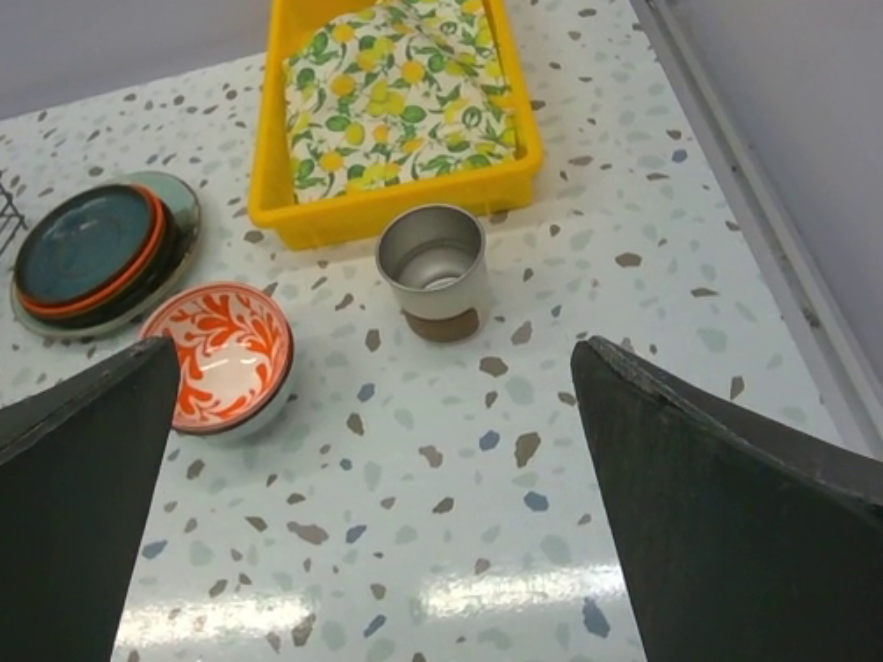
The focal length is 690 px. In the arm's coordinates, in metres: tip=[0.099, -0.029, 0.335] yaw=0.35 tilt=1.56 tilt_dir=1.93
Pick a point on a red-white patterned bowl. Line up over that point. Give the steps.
Red-white patterned bowl: pixel (232, 334)
Spot straight below the gripper: (525, 645)
Gap right in the picture ≈ -0.193 m
Gap up in the picture ≈ 0.216 m
Picture right, in the arm's axes = (cos(yaw), sin(yaw)) = (cos(0.35), sin(0.35)) = (0.939, 0.343)
Picture up, in the arm's axes = (-sin(yaw), cos(yaw)) = (-0.343, 0.939)
Move = gap right × picture right + gap up × picture up = -0.193 × (0.939, 0.343) + 0.216 × (-0.343, 0.939) = (-0.255, 0.137) m
Goal = tip + move = (0.099, -0.029) + (-0.255, 0.137) = (-0.156, 0.108) m
Distance to move = √((-0.255)² + 0.137²) = 0.289 m
Already lined up (within 0.02 m)? 0.289 ≥ 0.02, so no
